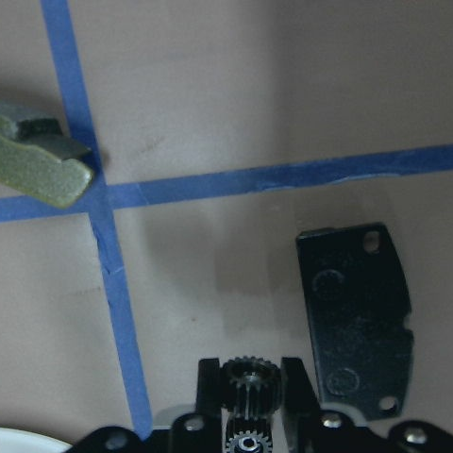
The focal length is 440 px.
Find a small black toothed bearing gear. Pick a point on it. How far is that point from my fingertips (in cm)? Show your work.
Where the fingertips would meet: pixel (249, 385), depth ~ 16.0 cm
Small black toothed bearing gear: pixel (252, 396), depth ~ 15.8 cm
Ahead = object depth - fingertip depth = 15.8 - 16.0 = -0.2 cm
Right of the fingertips ~ 0.1 cm
Down from the fingertips ~ 0.3 cm
Total distance = sqrt(ahead**2 + right**2 + down**2) = sqrt((-0.2)**2 + 0.1**2 + 0.3**2) = 0.4 cm
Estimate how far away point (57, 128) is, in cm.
16.5
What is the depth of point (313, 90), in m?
0.16
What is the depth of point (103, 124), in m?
0.17
